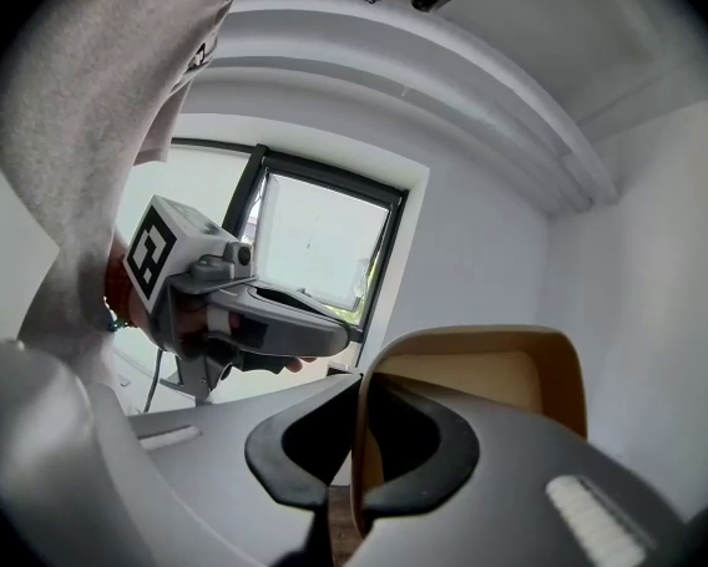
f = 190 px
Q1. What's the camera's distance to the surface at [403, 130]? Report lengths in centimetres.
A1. approx. 70.1 centimetres

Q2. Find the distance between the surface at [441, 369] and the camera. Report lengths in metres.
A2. approx. 0.111 metres

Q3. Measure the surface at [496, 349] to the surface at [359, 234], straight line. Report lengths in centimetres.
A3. approx. 112.6 centimetres

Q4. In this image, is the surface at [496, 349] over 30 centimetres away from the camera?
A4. no

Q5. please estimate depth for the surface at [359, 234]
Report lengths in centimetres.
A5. approx. 117.5 centimetres

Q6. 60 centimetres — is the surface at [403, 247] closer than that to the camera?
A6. no

